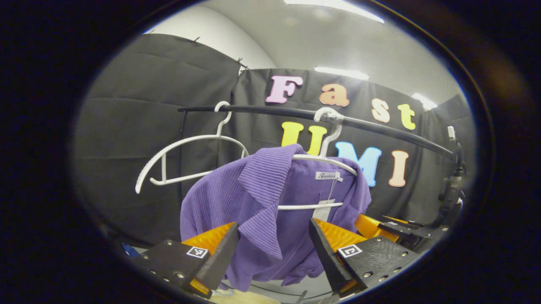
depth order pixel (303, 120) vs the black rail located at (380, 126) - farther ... pixel (303, 120)
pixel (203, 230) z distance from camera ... 16.1 centimetres
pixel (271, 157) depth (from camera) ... 16.4 centimetres
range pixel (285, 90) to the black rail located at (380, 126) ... 106.0 centimetres
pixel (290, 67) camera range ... 280.4 centimetres
